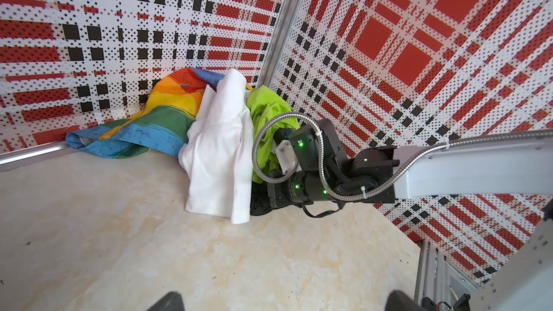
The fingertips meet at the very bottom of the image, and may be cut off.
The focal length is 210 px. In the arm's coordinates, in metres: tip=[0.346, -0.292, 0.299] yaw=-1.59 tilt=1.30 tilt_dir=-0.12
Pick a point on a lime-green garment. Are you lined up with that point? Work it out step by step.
Lime-green garment: pixel (266, 105)
Spot straight below the gripper: below the picture
Error right in the picture ~ 0.002 m
Error up in the picture ~ 0.375 m
Picture right, in the arm's axes = (cos(yaw), sin(yaw)) = (cos(-1.59), sin(-1.59)) = (-0.019, -1.000)
Picture up, in the arm's axes = (-sin(yaw), cos(yaw)) = (1.000, -0.019)
Move = error right * picture right + error up * picture up = 0.002 * (-0.019, -1.000) + 0.375 * (1.000, -0.019) = (0.375, -0.009) m
Goal = tip + move = (0.346, -0.292) + (0.375, -0.009) = (0.721, -0.301) m
Length of the move = sqrt(0.375**2 + (-0.009)**2) = 0.375 m
Lined up (within 0.02 m)? 0.375 >= 0.02, so no
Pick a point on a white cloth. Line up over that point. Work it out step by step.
White cloth: pixel (214, 156)
Spot straight below the gripper: below the picture
Error right in the picture ~ -0.069 m
Error up in the picture ~ 0.284 m
Picture right, in the arm's axes = (cos(yaw), sin(yaw)) = (cos(-1.59), sin(-1.59)) = (-0.019, -1.000)
Picture up, in the arm's axes = (-sin(yaw), cos(yaw)) = (1.000, -0.019)
Move = error right * picture right + error up * picture up = -0.069 * (-0.019, -1.000) + 0.284 * (1.000, -0.019) = (0.285, 0.064) m
Goal = tip + move = (0.346, -0.292) + (0.285, 0.064) = (0.631, -0.228) m
Length of the move = sqrt(0.285**2 + 0.064**2) = 0.292 m
Lined up to begin with (within 0.02 m)? 0.292 >= 0.02, so no
